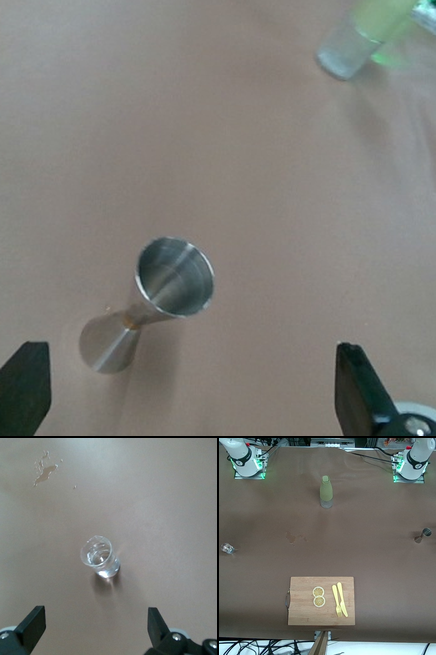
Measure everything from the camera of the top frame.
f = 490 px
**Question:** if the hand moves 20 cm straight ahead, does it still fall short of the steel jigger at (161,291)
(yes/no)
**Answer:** No

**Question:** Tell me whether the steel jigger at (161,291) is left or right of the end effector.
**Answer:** Left

